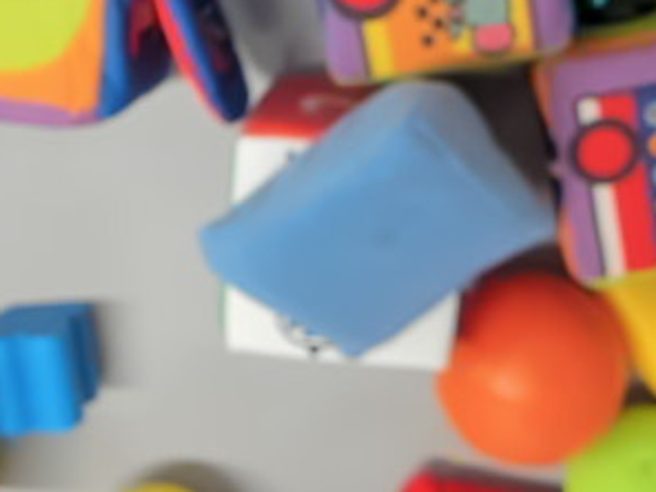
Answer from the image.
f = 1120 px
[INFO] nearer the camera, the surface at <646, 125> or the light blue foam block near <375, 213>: the light blue foam block near <375, 213>
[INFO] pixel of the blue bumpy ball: not in view
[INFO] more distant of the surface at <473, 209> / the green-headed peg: not in frame
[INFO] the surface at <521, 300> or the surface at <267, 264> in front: the surface at <267, 264>
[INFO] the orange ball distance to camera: 39.7 cm
